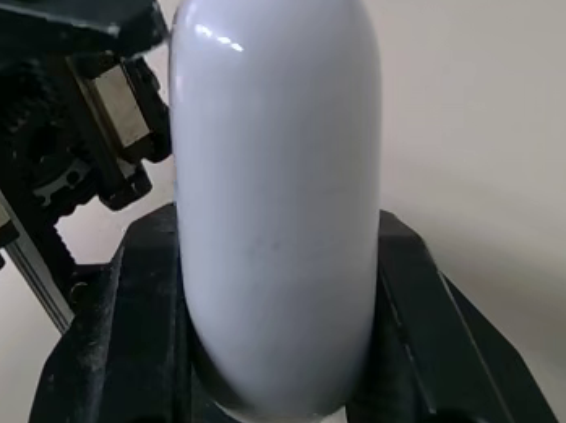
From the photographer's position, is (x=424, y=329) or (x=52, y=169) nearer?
(x=424, y=329)

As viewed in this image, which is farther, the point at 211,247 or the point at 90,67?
the point at 90,67

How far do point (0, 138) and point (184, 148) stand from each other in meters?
0.087

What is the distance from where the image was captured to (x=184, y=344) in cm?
6.7

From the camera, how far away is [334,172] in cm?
6.3

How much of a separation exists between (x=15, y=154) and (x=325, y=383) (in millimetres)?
103

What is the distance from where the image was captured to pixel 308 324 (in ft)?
0.219

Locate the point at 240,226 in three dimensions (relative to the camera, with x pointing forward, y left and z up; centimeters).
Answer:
(6.4, 0.4, -0.1)

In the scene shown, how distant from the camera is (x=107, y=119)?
146mm

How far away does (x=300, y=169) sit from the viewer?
62 mm

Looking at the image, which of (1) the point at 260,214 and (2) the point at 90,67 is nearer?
(1) the point at 260,214

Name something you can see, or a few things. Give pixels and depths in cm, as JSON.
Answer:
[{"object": "white earbud case", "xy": [278, 138], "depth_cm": 6.1}]

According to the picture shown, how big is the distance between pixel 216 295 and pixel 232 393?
11 millimetres

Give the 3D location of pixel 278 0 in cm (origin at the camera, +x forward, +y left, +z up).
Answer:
(6.2, 0.0, 2.1)

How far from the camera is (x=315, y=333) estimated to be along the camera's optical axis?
2.65 inches

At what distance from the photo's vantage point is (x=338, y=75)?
6.2 centimetres

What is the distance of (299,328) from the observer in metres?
0.067

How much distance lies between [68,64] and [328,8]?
9.3 centimetres
